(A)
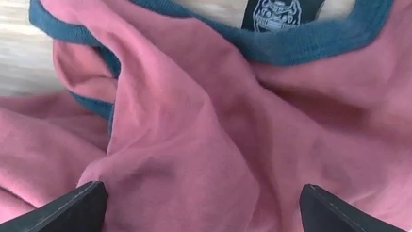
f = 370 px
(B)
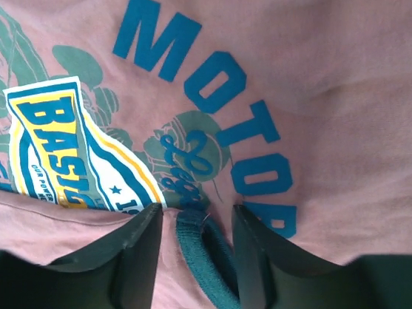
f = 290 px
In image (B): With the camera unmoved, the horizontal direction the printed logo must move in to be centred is right.
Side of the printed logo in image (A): right.
